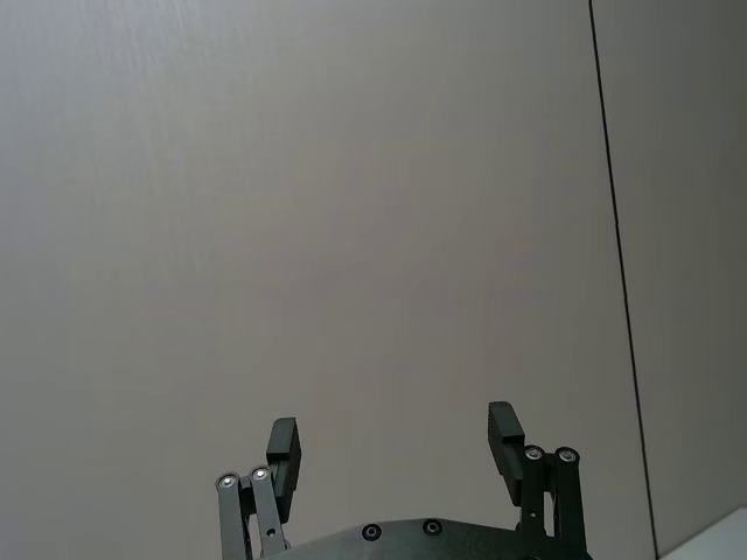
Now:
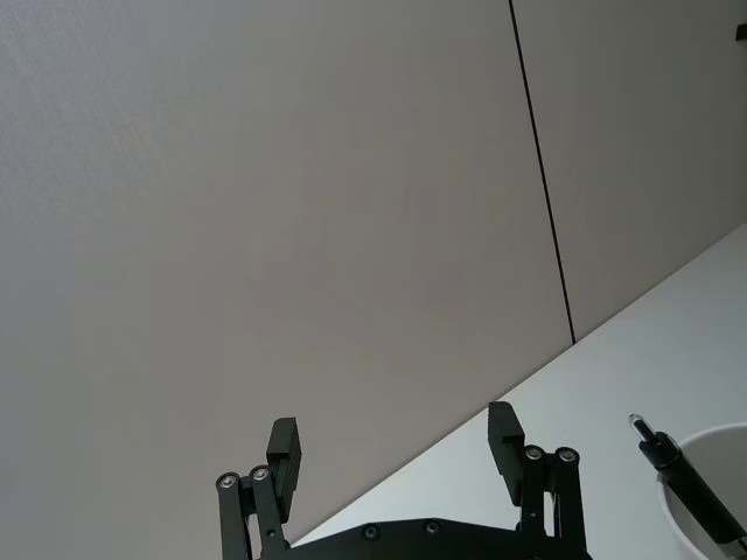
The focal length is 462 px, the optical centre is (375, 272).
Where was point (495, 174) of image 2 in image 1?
[577, 386]
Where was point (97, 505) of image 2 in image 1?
out of view
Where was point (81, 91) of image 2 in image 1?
[253, 306]
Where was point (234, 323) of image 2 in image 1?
[329, 512]
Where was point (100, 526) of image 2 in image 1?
out of view
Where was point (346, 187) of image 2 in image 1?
[445, 393]
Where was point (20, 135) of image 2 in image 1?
[202, 340]
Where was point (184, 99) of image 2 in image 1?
[329, 314]
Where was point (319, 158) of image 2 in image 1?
[426, 366]
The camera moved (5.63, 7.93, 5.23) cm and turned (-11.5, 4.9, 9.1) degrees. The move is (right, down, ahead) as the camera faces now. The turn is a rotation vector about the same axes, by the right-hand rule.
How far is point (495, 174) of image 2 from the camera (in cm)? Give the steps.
Match in image 1: (577, 386)
Lens distortion: small
Without the rotation = (577, 386) rotated by (11.5, -4.9, -9.1) degrees = (535, 261)
Shift in y = 261 - 174 = 87 px
Pixels from centre = 261 - 272 = -11 px
Depth = (focal length * move down - pixels from centre * move ahead) / shift = (462 * 7.93 - (-11) * 5.23) / 87 = (3663.66 - (-57.53)) / 87 = 3721.19 / 87 = 42.8 cm
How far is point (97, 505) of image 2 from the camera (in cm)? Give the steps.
Match in image 1: out of view, so can't triangulate
Estimated depth: about 28.7 cm
